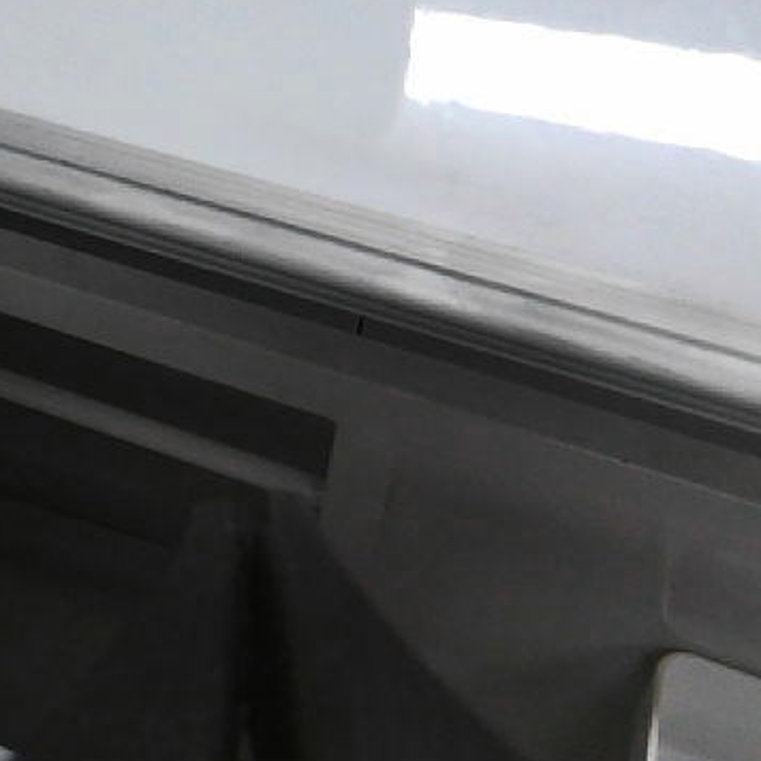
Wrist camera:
[INFO] range to the edge strip near <270, 259> from gripper tips: 12.3 cm
